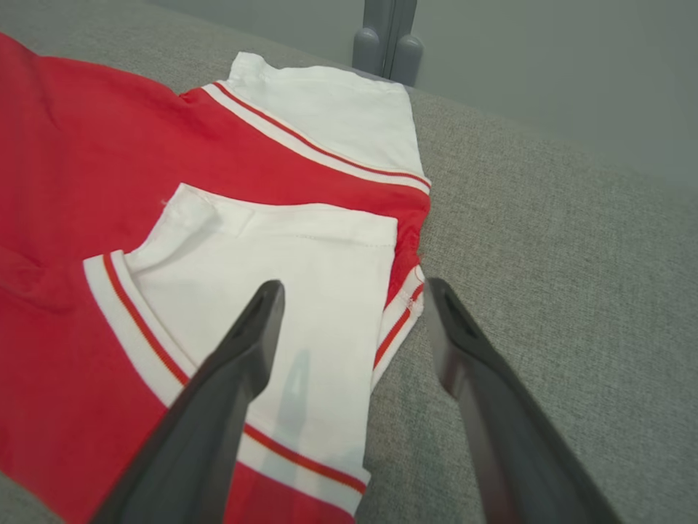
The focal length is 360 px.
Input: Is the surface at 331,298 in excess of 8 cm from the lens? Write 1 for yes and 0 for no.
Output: 1
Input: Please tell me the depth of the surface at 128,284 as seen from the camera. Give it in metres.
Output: 0.160 m.
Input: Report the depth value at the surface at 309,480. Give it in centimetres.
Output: 13.7 cm.
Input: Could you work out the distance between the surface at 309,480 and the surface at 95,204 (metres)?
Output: 0.171 m.
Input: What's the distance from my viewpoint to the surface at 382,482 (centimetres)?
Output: 14.5 cm.
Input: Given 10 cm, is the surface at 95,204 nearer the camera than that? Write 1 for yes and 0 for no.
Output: 0
